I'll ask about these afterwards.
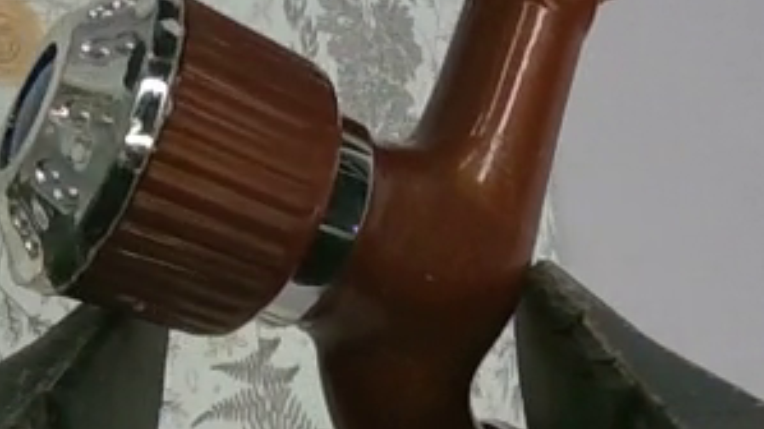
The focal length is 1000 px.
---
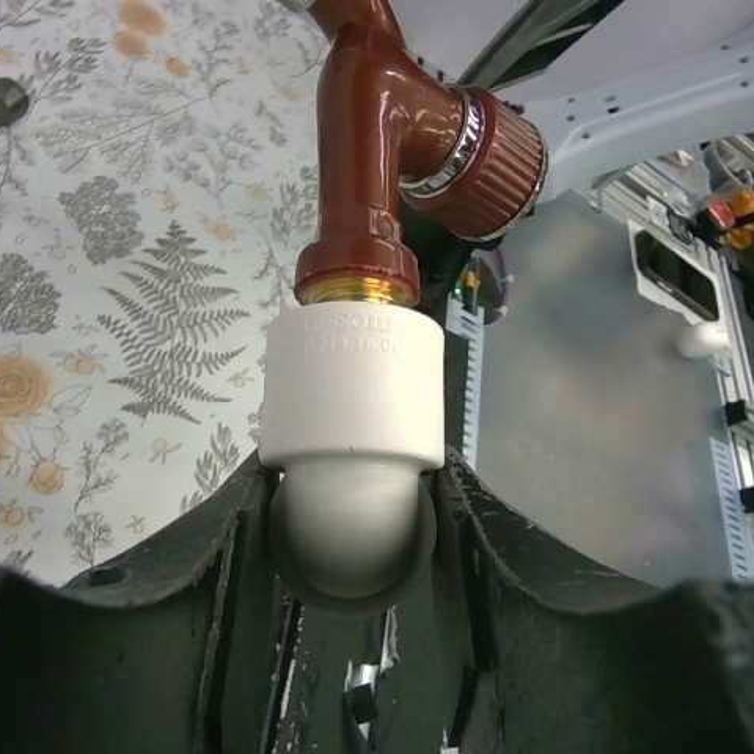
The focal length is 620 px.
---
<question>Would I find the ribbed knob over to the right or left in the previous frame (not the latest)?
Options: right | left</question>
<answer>left</answer>
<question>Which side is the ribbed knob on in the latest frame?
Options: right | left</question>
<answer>right</answer>
